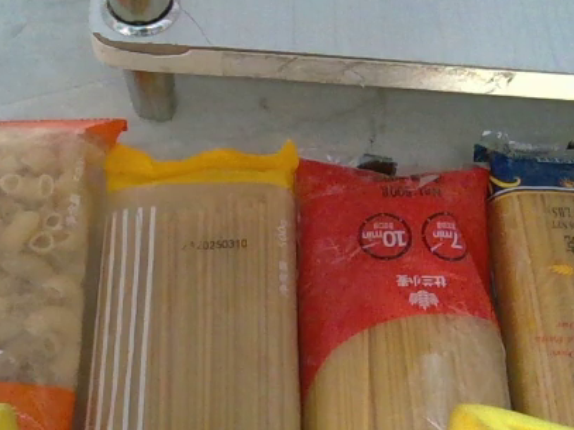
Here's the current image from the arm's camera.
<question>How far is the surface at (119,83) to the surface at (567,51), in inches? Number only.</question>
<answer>8.1</answer>
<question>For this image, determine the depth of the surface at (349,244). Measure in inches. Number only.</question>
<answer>8.9</answer>
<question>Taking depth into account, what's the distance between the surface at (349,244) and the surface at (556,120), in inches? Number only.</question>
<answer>5.5</answer>
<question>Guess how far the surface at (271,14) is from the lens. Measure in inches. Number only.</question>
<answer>9.0</answer>
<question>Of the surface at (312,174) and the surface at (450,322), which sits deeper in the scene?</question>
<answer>surface at (312,174)</answer>
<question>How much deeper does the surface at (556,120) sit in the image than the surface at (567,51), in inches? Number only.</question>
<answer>2.2</answer>
